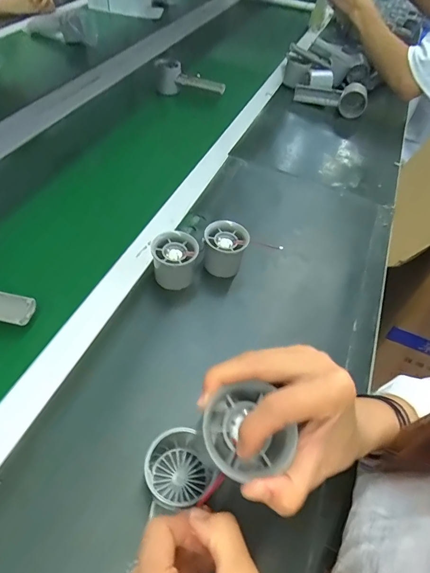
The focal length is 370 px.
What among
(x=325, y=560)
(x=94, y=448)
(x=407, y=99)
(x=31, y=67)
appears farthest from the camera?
(x=31, y=67)

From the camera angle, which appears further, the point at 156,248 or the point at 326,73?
the point at 326,73

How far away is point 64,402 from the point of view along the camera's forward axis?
0.437 meters

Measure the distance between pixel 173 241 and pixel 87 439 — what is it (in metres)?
0.255

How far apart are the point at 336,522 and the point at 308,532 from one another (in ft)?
0.085

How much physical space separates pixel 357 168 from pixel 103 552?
28.31 inches

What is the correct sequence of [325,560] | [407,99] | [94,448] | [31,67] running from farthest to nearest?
[31,67]
[407,99]
[94,448]
[325,560]

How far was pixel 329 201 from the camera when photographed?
0.644m

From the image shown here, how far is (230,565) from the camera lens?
0.193 metres

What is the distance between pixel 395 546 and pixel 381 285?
1.236 ft

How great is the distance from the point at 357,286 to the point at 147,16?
4.038ft

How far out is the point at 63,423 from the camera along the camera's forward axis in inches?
16.98

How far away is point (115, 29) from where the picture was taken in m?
1.226

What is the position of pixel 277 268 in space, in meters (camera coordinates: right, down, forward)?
(0.086, -0.025, 0.511)

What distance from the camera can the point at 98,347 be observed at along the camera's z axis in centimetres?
45.7

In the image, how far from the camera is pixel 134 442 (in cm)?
44.5

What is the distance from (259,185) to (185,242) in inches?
10.27

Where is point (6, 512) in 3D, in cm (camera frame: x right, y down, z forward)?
(-20.9, 22.6, 37.1)

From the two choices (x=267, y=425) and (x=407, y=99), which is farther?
(x=407, y=99)

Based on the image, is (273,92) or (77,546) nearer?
(77,546)

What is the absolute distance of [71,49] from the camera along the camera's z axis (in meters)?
1.006

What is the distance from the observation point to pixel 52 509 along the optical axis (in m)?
0.391

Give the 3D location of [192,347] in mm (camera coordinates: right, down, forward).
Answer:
(-28, 77, 469)
